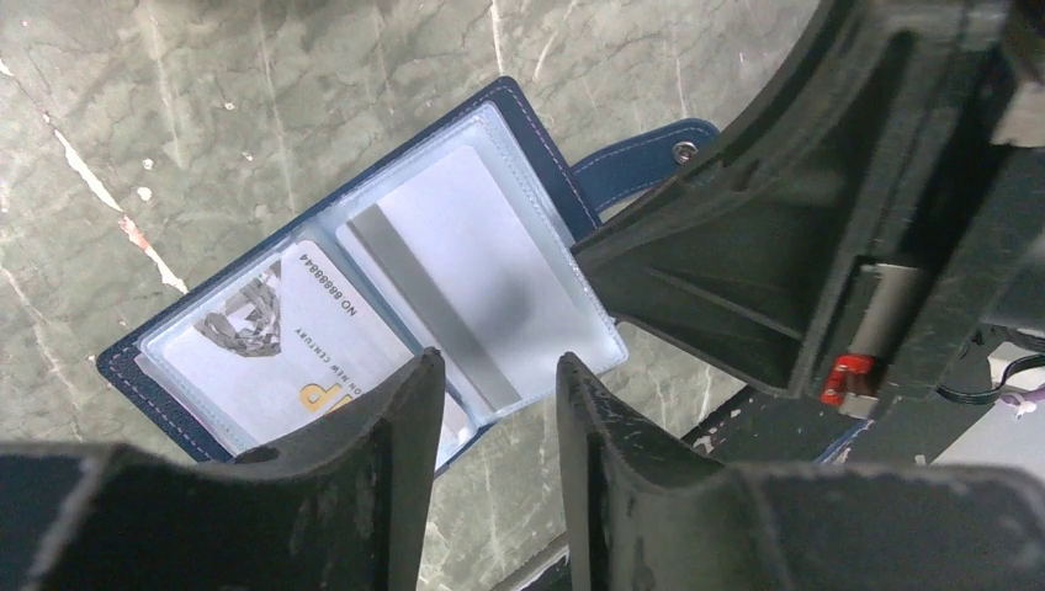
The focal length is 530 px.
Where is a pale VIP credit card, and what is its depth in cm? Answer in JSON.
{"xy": [288, 347], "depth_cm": 16.7}
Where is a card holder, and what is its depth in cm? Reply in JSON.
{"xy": [423, 261], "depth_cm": 17.6}
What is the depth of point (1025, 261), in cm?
10.0
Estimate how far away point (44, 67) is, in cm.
14.4
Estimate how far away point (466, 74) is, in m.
0.184
